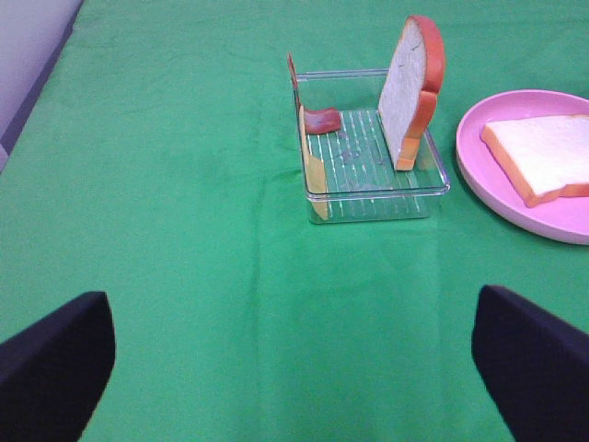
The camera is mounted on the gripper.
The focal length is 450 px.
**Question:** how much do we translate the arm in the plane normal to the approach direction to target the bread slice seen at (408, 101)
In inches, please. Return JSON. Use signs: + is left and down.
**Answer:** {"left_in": -4.6, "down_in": -0.2}

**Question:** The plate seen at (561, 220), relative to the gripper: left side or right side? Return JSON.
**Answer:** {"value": "right"}

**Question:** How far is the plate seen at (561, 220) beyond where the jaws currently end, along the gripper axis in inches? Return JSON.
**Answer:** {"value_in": 11.7}

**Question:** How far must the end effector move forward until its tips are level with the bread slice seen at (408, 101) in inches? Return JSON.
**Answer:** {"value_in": 13.6}

